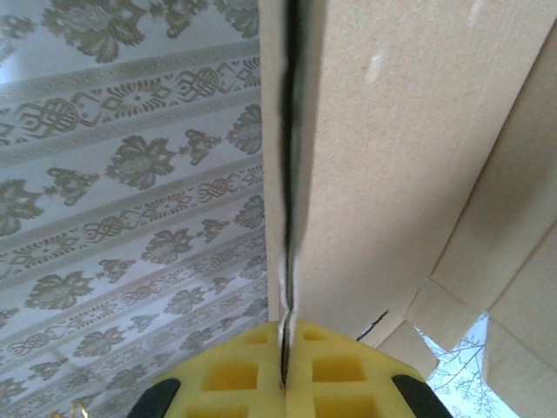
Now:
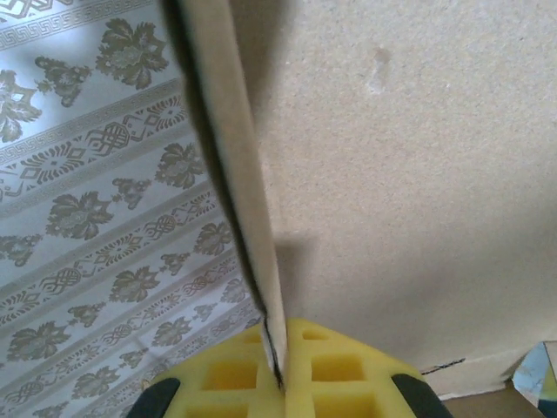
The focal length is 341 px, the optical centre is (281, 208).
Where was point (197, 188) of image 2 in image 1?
[156, 190]
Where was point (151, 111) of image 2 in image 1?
[113, 92]
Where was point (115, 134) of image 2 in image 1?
[59, 114]
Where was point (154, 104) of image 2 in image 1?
[118, 84]
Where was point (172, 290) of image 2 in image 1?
[108, 298]
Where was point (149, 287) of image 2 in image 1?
[79, 294]
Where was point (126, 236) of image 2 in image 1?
[58, 236]
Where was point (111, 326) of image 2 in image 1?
[23, 335]
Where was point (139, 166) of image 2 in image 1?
[87, 157]
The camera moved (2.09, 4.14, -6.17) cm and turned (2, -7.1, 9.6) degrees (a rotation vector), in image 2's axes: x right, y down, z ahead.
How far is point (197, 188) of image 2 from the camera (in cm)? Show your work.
Same point in image 1: (156, 190)
Lens distortion: small
Corrected for the turn = (156, 190) rotated by (-2, 7.1, -9.6) degrees = (202, 219)
Parallax in y = 219 - 188 = 31 px
Pixels from centre = 219 - 208 = 11 px
Depth = (focal length × move down - pixels from centre × move ahead) / parallax = (341 × 4.14 - 11 × (-6.17)) / 31 = (1411.74 - (-67.87)) / 31 = 1479.61 / 31 = 47.7 cm
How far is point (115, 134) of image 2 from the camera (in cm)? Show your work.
Same point in image 1: (59, 114)
Lens distortion: small
Corrected for the turn = (59, 114) rotated by (-2, 7.1, -9.6) degrees = (106, 165)
Parallax in y = 165 - 134 = 31 px
Pixels from centre = 165 - 208 = -43 px
Depth = (focal length × move down - pixels from centre × move ahead) / parallax = (341 × 4.14 - (-43) × (-6.17)) / 31 = (1411.74 - 265.31) / 31 = 1146.43 / 31 = 37.0 cm
